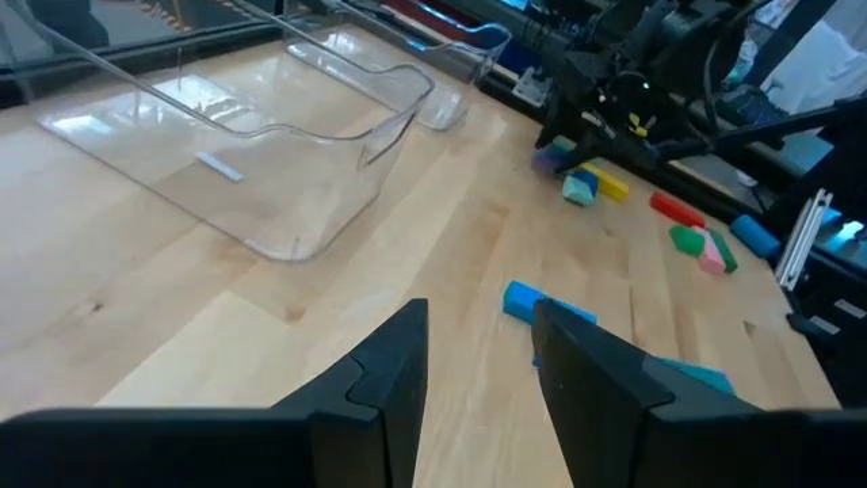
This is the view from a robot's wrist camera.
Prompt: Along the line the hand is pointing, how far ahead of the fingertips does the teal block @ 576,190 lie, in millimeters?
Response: 403 mm.

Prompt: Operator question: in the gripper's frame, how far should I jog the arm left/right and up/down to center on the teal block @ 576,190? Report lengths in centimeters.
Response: Right 14.9 cm; down 5.4 cm.

